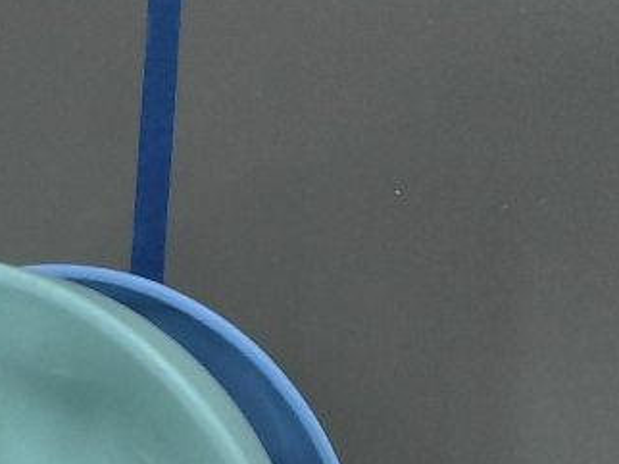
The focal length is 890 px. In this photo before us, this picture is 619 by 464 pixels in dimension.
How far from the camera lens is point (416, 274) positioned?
0.814ft

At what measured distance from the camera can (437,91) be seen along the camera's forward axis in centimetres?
24.5

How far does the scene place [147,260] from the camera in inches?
9.96

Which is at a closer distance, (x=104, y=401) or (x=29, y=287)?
(x=29, y=287)

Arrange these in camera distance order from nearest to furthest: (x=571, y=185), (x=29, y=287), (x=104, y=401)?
(x=29, y=287) < (x=104, y=401) < (x=571, y=185)

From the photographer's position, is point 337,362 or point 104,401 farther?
point 337,362

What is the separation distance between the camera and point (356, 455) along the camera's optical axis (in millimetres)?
251

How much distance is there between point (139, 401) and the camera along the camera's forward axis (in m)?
0.204

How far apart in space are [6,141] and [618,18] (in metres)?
0.175

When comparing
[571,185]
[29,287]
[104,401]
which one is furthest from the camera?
[571,185]

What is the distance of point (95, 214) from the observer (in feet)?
0.831

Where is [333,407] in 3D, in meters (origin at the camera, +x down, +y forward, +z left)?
(0.048, 0.251, -0.006)

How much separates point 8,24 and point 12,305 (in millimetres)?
103

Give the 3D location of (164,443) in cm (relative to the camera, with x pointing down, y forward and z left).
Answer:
(4.9, 20.7, 3.4)

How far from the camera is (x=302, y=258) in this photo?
25.0 centimetres

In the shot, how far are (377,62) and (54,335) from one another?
0.115 meters

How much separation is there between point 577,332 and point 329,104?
89 mm

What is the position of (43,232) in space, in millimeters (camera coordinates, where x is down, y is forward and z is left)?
(0, 255, 78)

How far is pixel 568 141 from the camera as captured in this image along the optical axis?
0.799ft

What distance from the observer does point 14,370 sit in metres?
0.201

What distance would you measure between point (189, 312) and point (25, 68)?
102 millimetres

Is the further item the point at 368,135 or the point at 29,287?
the point at 368,135
